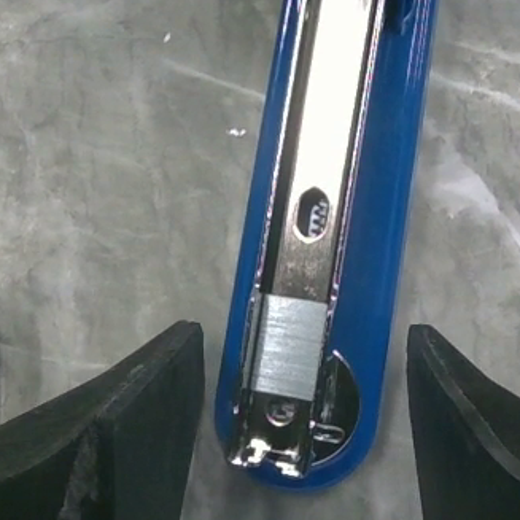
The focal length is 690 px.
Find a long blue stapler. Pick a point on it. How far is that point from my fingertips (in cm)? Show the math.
Where the fingertips would meet: at (300, 341), depth ≈ 14.9 cm
Long blue stapler: at (326, 218), depth ≈ 15.0 cm
Ahead = object depth - fingertip depth = 15.0 - 14.9 = 0.1 cm
Right of the fingertips ≈ 0.6 cm
Down from the fingertips ≈ -2.6 cm
Straight-line distance = √(ahead² + right² + down²) = √(0.1² + 0.6² + (-2.6)²) = 2.7 cm
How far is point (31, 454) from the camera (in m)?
0.078
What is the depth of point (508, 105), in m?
0.180
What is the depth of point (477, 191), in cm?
17.6
